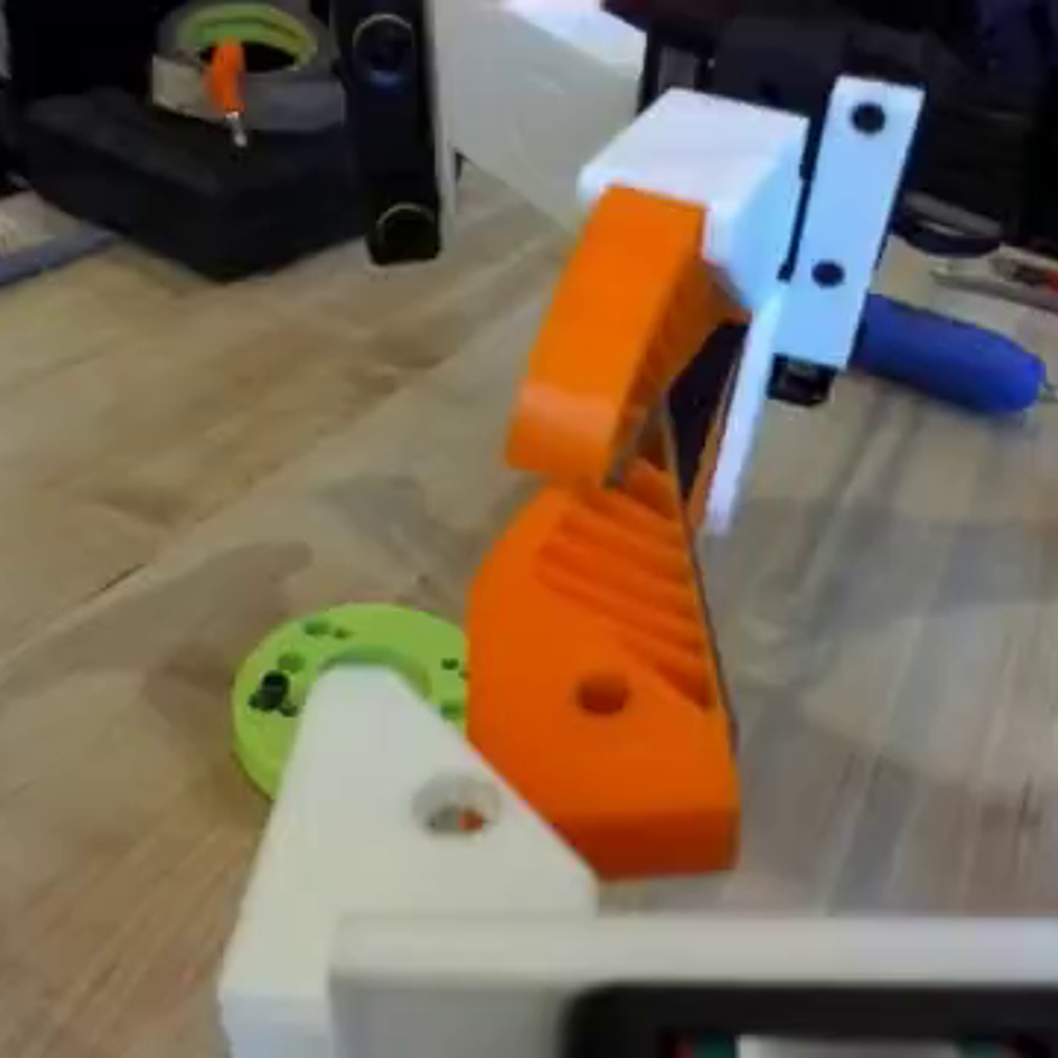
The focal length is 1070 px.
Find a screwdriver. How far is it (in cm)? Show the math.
Location: (930, 351)
Edge pixels: (957, 404), (982, 328)
Size in the image = sqrt((982 - 957)^2 + (404 - 328)^2) = 80 px
Physical size: about 4.5 cm
Depth = focal length * physical size / size in the image = 1070 * 4.5 / 80 = 60.2 cm
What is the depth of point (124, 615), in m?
0.393
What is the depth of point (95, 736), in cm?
34.6
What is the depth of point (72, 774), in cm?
33.4
